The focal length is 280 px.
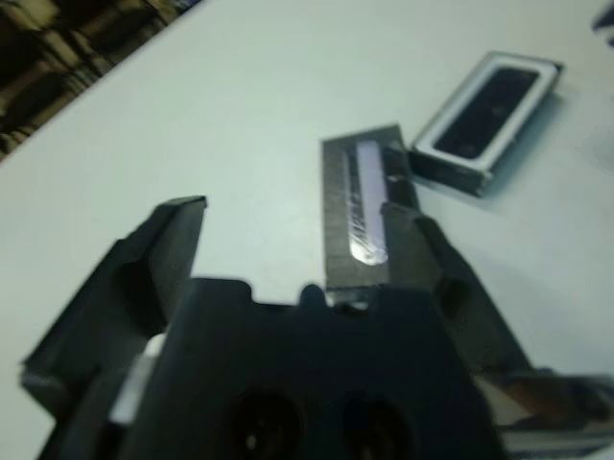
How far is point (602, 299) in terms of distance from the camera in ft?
0.420

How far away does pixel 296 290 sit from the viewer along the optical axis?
0.179 m

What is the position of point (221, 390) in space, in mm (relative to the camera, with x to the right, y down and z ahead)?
(-10, 23, 41)

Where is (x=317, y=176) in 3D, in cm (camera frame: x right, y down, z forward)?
(1.9, -4.3, 21.8)

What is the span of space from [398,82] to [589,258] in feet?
0.612

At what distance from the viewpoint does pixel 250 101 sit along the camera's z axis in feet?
0.980

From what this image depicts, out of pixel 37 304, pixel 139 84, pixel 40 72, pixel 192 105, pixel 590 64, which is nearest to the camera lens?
pixel 590 64

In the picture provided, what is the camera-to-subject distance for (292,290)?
0.592 ft

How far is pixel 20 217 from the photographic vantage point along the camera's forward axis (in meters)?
0.331

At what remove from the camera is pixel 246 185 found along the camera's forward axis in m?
0.238

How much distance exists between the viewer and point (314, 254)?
0.187 m

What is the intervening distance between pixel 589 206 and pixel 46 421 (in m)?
0.368

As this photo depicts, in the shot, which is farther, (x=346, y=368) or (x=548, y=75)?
(x=548, y=75)

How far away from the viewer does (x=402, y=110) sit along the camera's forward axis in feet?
0.742

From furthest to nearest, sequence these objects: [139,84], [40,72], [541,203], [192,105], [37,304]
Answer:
[40,72]
[139,84]
[192,105]
[37,304]
[541,203]

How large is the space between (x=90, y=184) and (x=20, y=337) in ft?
0.540

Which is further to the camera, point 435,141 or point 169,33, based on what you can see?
point 169,33

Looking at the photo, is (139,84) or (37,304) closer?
(37,304)

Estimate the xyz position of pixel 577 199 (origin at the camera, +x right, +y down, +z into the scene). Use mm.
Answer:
(157, -18, 152)

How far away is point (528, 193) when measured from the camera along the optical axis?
16.3 centimetres

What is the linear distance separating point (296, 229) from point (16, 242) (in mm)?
327

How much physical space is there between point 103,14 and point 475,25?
7.842 feet

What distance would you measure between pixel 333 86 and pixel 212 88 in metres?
0.153
